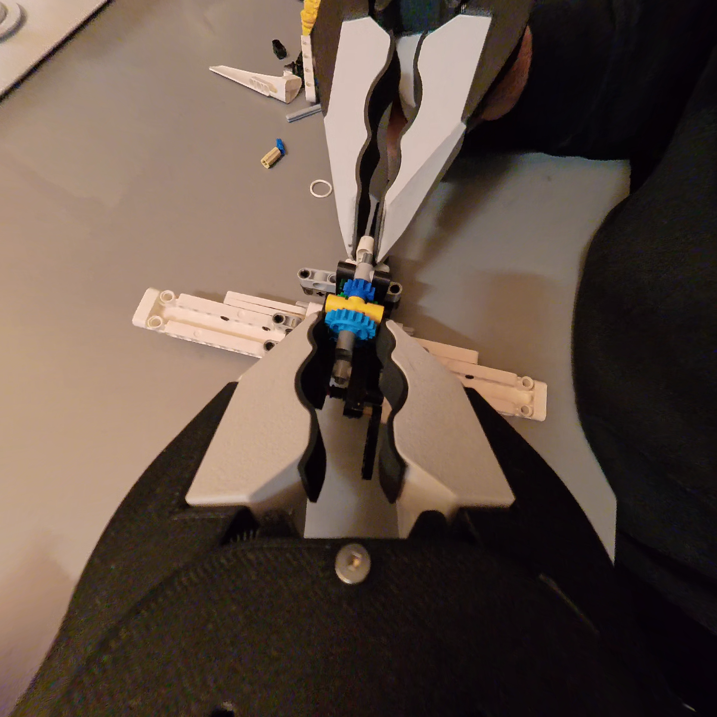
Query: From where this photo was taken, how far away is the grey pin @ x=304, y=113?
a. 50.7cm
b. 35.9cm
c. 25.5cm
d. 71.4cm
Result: c.
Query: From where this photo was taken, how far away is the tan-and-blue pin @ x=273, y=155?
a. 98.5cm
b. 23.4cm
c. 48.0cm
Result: b.
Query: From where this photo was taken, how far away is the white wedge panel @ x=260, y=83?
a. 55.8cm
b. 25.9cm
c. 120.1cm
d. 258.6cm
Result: b.
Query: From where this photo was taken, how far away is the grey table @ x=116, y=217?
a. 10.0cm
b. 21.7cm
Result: b.
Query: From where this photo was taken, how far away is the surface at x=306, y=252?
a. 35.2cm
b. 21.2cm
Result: b.
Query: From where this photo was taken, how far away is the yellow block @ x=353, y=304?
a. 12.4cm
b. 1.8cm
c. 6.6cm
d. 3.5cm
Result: a.
